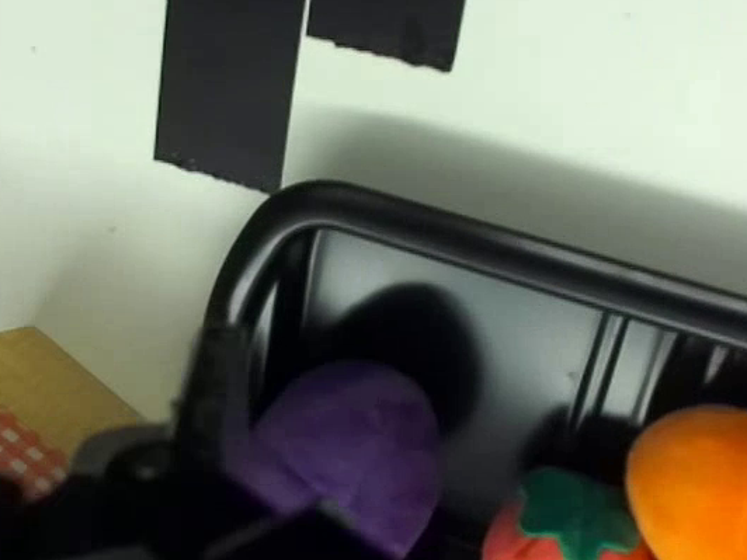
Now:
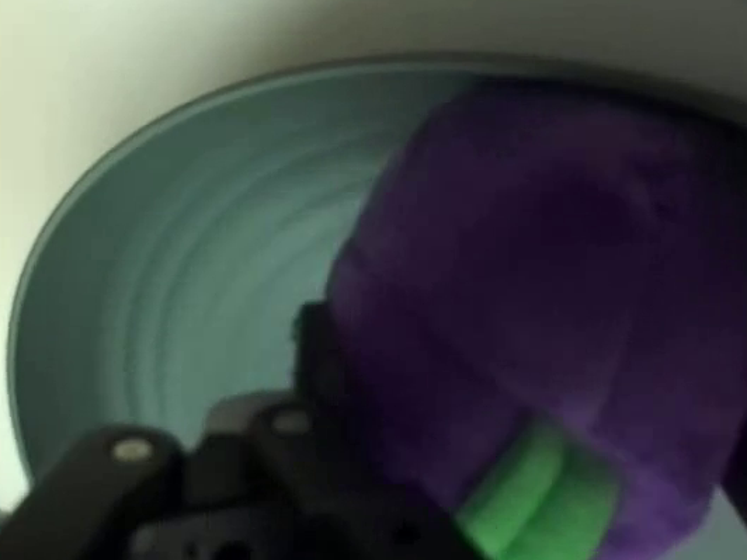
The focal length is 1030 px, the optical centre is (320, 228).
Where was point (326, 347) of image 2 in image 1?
on the gripper
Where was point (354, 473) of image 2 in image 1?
on the gripper
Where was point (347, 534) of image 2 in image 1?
on the gripper
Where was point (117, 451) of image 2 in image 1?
on the gripper
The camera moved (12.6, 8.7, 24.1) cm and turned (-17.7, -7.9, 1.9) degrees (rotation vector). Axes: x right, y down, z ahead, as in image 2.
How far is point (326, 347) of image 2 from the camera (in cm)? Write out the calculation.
Match in image 1: it moves with the camera, so can't triangulate
Depth by eye ~ 14.6 cm
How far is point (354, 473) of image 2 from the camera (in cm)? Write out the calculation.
Match in image 1: it moves with the camera, so can't triangulate
Depth by eye ~ 11.1 cm
